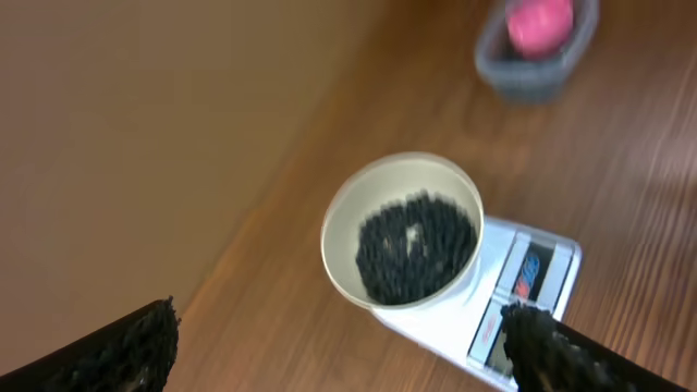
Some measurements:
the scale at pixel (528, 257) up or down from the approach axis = down
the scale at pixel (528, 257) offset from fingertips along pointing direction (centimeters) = 22
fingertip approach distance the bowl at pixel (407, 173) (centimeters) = 29
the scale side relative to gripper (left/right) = right
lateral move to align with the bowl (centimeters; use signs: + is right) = 6
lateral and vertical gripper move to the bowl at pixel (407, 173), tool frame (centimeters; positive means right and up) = 6, -8
